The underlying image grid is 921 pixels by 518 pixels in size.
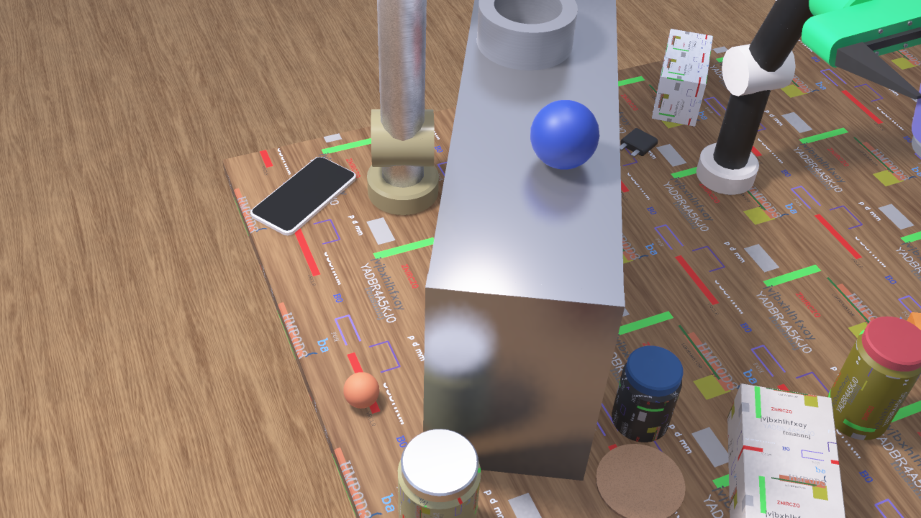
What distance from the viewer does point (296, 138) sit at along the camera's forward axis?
8.767 feet

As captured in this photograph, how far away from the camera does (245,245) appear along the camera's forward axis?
2.375 m

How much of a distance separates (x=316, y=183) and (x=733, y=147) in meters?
0.571

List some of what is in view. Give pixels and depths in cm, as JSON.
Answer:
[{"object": "plug", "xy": [638, 142], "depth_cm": 140.5}, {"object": "jar", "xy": [439, 476], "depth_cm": 88.1}]

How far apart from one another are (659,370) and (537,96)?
12.44 inches

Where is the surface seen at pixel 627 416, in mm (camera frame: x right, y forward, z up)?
(179, 1033, -168)

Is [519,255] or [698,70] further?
[698,70]

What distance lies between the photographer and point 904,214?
1337 mm

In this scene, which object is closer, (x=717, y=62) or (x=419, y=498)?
(x=419, y=498)

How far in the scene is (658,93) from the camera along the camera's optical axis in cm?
143.4

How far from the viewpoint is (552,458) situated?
0.999 meters

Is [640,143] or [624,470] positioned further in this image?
[640,143]

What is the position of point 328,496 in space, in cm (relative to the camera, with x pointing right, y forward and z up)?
(-26.0, 190.1, -46.7)

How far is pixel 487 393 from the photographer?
93.0 cm

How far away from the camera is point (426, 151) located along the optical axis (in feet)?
4.048

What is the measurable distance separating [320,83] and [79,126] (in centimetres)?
68.4

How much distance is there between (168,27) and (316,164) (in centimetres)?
191.9

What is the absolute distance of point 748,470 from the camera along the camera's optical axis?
3.167 feet
